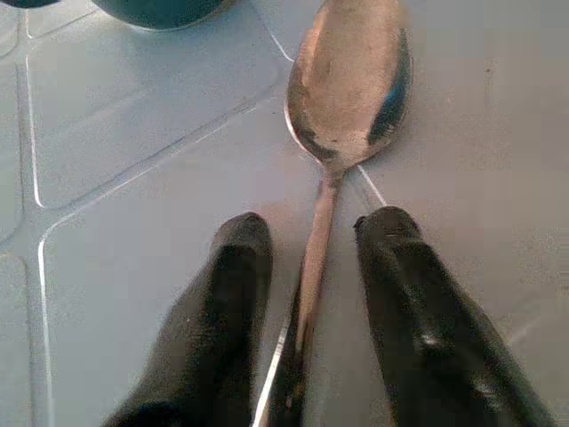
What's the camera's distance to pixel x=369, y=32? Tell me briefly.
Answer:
Estimated at 4.4 inches.
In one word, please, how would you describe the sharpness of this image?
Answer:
Soft
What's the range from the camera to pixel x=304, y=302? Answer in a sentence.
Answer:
The depth is 3.6 inches.
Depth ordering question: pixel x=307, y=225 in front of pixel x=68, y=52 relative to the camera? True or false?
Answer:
true
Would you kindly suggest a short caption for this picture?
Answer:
Gripper reaching for a spoon
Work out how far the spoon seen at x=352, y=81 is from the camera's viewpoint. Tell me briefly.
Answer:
Around 4.3 inches.
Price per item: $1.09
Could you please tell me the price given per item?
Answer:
The price given is $1.09 per item.
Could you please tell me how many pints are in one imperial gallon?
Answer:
Eight pints
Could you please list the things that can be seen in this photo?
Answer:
There is a metal spoon, two dark gripper fingers, and part of a rounded teal object on a pale grey surface with raised lines.
